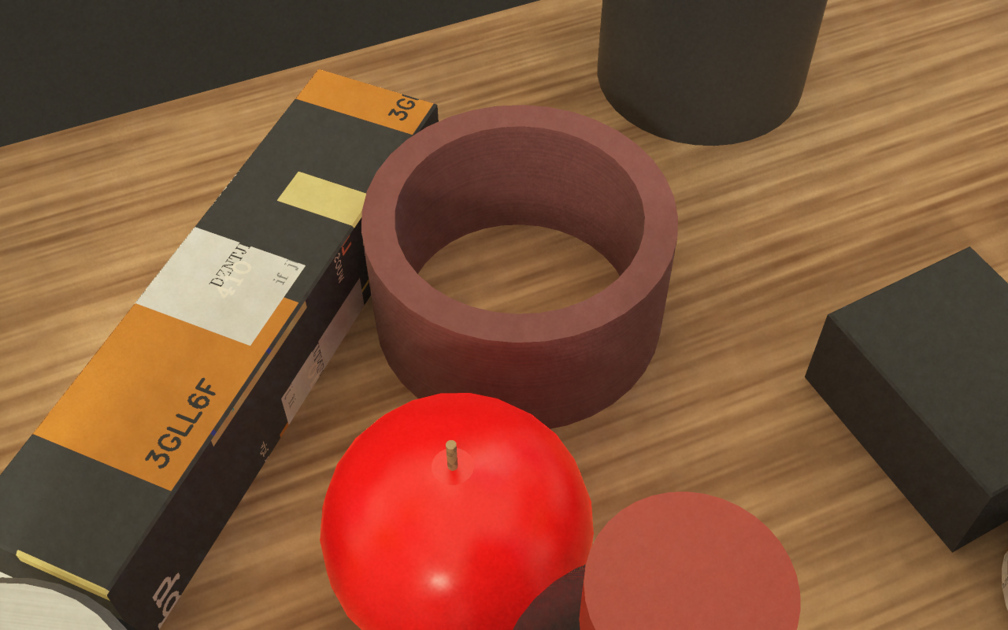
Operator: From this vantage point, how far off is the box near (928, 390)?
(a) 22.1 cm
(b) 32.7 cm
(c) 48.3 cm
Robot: b
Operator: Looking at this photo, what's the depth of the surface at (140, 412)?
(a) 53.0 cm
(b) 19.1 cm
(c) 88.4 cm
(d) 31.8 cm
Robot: d
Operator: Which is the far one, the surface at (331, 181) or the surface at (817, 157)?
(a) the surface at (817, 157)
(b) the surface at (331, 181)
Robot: a
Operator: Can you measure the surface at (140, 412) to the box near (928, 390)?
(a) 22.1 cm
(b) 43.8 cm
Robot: a
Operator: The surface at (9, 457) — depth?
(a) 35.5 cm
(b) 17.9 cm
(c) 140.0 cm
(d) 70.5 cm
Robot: a
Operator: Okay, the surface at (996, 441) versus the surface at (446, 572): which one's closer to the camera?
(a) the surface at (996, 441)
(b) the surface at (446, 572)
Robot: b
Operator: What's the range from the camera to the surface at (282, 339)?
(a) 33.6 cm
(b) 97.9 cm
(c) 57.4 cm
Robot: a
